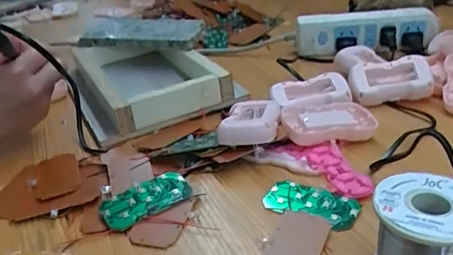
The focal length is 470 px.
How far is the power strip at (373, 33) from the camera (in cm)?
65.3
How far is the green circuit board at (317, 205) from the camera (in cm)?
37.7
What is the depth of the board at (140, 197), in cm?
38.9
